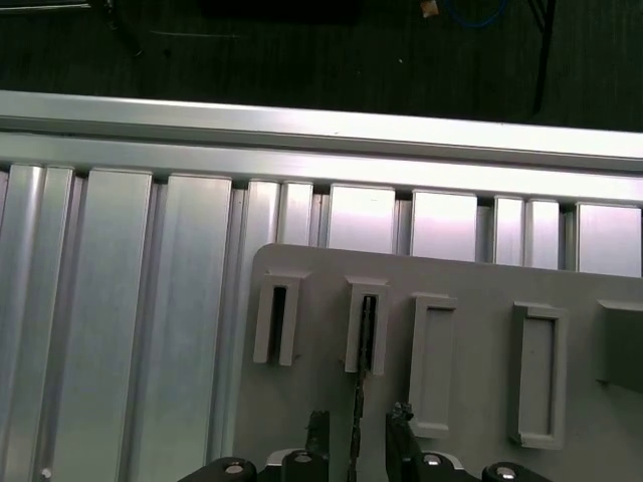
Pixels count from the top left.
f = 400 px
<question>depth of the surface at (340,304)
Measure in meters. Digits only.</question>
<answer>0.180</answer>
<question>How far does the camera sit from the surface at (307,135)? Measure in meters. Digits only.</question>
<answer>0.190</answer>
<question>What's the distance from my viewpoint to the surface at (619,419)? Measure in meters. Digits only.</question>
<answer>0.177</answer>
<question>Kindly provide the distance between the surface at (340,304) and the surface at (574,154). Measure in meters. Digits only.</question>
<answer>0.134</answer>
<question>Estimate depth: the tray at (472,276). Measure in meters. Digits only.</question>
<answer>0.181</answer>
